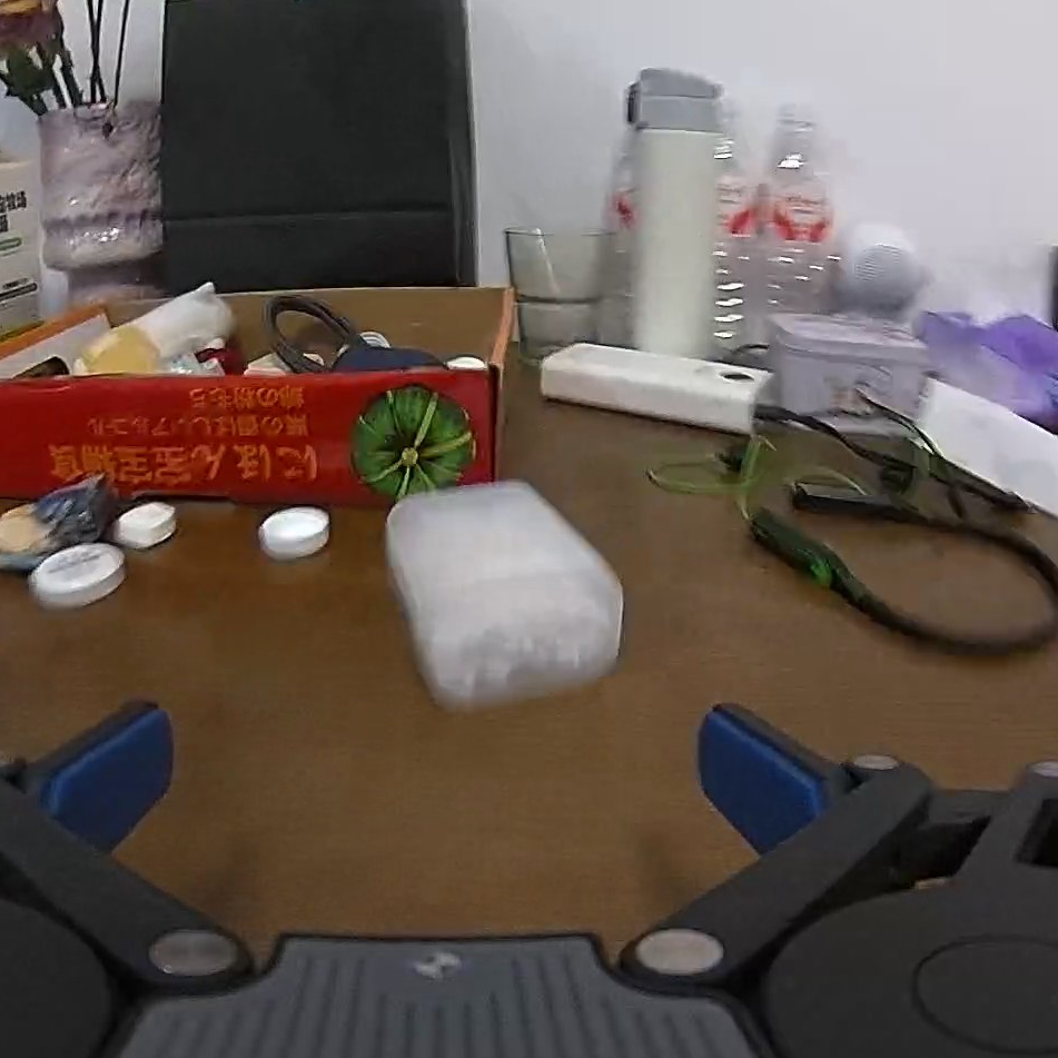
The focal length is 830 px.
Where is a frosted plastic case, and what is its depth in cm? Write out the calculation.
Pixel: (503, 592)
Opposite edges: (402, 608), (613, 572)
Size in pixels = √((613 - 402)² + (608 - 572)²) = 214 px
Physical size ≈ 7.1 cm
Depth = focal length × physical size / size in pixels = 830 × 7.1 / 214 = 27.5 cm
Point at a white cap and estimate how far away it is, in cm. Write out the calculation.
Pixel: (295, 536)
Opposite edges: (257, 534), (329, 534)
Size in pixels = 329 - 257 = 72 px
Physical size ≈ 3.3 cm
Depth = focal length × physical size / size in pixels = 830 × 3.3 / 72 = 38.0 cm
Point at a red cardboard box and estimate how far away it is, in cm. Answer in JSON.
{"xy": [217, 453], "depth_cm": 39.8}
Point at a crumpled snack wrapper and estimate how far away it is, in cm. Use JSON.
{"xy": [50, 525], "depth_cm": 35.8}
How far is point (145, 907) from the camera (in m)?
0.061
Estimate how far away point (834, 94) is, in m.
0.591
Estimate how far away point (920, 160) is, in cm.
59.6
